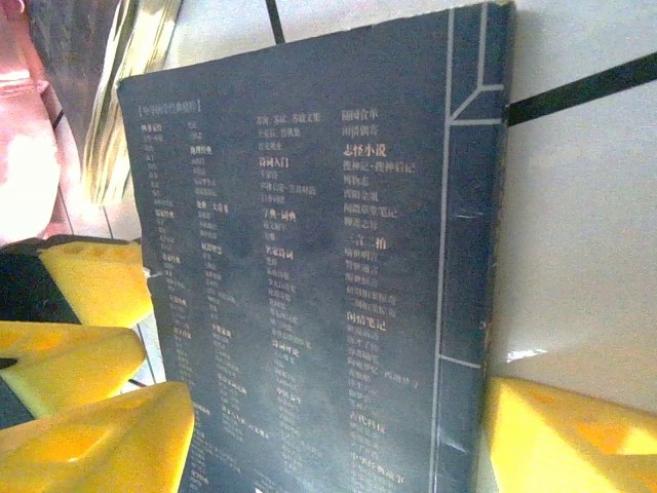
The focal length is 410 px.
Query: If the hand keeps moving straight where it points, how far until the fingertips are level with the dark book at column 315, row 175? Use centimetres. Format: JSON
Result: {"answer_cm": 2.6}
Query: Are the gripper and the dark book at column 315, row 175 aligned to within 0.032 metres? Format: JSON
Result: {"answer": false}
